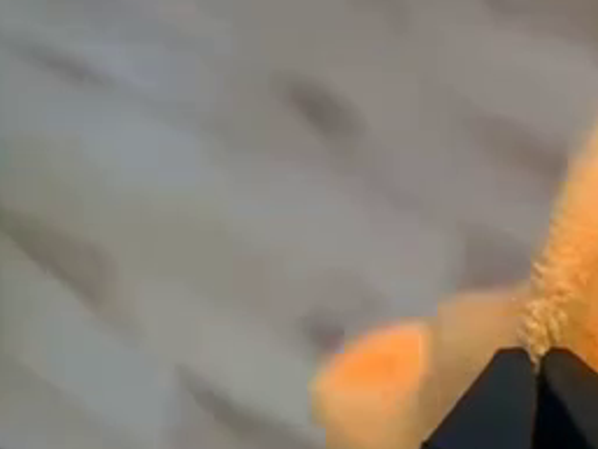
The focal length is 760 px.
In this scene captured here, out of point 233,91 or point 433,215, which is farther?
point 233,91

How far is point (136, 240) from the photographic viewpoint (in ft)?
1.461

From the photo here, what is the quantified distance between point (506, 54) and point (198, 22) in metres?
0.178

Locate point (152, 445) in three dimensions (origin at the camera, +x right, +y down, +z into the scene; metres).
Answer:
(-0.075, 0.119, 0.425)

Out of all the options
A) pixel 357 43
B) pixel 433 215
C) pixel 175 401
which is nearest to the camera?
pixel 433 215

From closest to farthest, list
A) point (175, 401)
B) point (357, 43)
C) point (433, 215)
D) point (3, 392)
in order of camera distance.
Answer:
point (433, 215)
point (357, 43)
point (175, 401)
point (3, 392)

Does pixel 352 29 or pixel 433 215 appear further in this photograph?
pixel 352 29

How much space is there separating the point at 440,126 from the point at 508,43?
1.98 inches

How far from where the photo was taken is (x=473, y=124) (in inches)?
13.78

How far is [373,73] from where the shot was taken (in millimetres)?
380

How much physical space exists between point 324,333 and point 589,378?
294 mm

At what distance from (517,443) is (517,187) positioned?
0.278 m

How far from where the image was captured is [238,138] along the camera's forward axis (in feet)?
1.369

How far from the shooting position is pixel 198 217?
42.5 centimetres

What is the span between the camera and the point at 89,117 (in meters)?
0.472

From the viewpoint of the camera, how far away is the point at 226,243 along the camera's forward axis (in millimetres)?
414

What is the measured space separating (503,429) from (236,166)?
1.147 ft

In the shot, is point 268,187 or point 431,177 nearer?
point 431,177

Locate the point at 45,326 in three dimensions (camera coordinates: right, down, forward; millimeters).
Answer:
(-141, 60, 472)

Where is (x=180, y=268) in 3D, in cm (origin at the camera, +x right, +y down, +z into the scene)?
(-6.0, 2.4, 42.8)

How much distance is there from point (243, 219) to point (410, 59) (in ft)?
0.395

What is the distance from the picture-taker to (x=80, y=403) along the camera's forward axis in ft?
1.487

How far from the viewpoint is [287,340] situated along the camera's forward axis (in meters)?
0.389
